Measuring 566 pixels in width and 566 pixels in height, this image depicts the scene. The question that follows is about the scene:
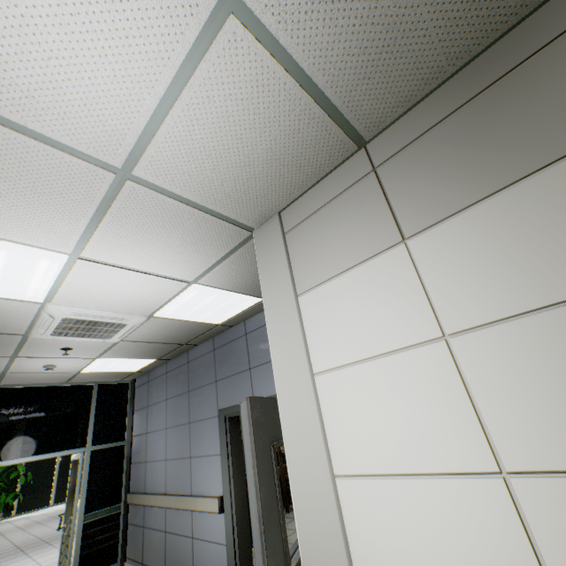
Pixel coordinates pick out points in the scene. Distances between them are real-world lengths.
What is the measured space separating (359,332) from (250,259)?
4.72 feet

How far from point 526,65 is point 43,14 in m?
1.88

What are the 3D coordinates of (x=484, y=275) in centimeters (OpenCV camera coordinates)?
(83, -3, 116)

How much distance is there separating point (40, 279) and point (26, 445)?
4.59 metres

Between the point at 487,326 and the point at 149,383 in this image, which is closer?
the point at 487,326

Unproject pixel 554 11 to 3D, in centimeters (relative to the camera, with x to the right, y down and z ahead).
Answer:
(113, -113, 118)

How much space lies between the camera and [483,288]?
3.79 feet

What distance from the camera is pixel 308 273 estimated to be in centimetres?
183

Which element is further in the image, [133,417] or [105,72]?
[133,417]

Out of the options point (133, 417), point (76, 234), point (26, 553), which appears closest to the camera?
point (76, 234)

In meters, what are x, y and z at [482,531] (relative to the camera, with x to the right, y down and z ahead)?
(0.71, 0.89, 1.01)

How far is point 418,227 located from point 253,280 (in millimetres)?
1950

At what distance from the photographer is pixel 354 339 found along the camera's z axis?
1509 millimetres

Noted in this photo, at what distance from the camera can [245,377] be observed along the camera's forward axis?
12.8 ft

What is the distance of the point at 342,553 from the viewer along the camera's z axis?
1.29 metres

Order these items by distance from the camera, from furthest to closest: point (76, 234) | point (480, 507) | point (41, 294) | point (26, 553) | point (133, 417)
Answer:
point (26, 553) > point (133, 417) > point (41, 294) > point (76, 234) > point (480, 507)

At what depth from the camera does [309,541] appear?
1415 mm

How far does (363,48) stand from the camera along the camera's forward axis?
4.05 feet

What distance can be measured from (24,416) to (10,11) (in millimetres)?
6495

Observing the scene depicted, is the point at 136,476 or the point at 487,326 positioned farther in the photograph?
the point at 136,476

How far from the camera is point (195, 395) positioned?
4.64 m

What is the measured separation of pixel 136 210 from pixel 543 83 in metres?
2.18

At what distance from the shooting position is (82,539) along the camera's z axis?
4988 millimetres
